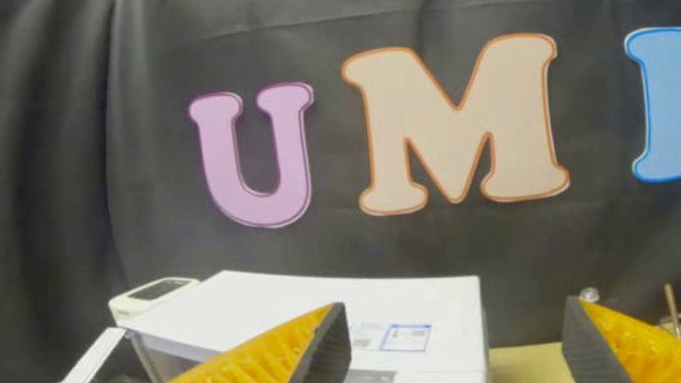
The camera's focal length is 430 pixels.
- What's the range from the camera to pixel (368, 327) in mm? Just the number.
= 453
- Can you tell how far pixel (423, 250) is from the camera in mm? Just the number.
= 736
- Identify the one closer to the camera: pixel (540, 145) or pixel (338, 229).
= pixel (540, 145)
